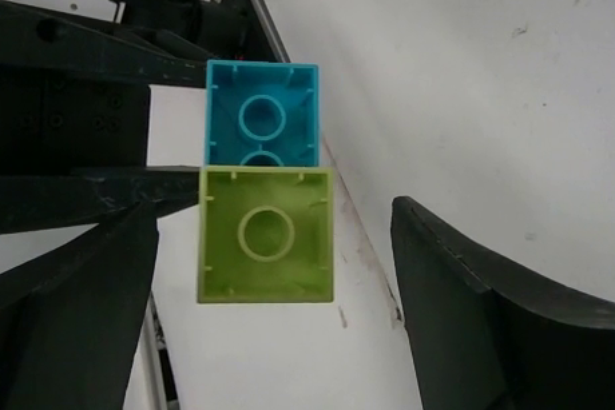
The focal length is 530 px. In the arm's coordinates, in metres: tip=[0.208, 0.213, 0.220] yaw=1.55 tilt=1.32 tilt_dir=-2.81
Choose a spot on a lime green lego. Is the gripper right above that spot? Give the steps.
Lime green lego: at (265, 214)
Where the gripper would land: (605, 239)
Error right in the image: about 0.014 m, ignoring height (the point only appears left of the landing spot because of the viewpoint)
Error up in the image: about -0.004 m
Image right, in the arm's axes = (cos(yaw), sin(yaw)) = (cos(1.55), sin(1.55)) = (0.021, 1.000)
Image up, in the arm's axes = (-sin(yaw), cos(yaw)) = (-1.000, 0.021)
Move = error right * image right + error up * image up = 0.014 * (0.021, 1.000) + (-0.004) * (-1.000, 0.021) = (0.004, 0.014) m
Target = tip + move = (0.208, 0.213) + (0.004, 0.014) = (0.212, 0.227) m
Distance to move = sqrt(0.004^2 + 0.014^2) = 0.015 m
Lined up (within 0.02 m)? 0.015 < 0.02, so yes
